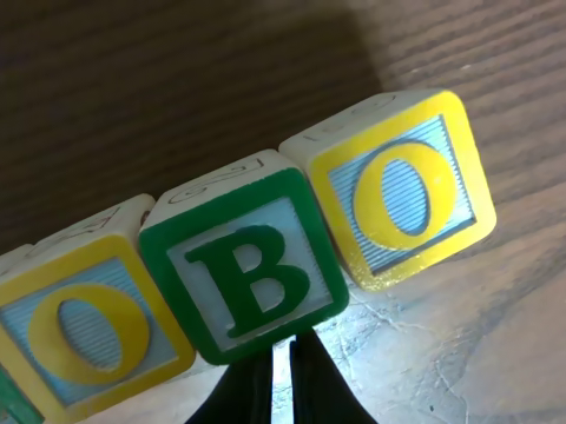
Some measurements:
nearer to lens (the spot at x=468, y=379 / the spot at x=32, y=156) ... spot at x=32, y=156
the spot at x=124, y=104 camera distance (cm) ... 8.4
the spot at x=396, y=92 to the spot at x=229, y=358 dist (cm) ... 6.7
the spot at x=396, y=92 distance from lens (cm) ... 8.7
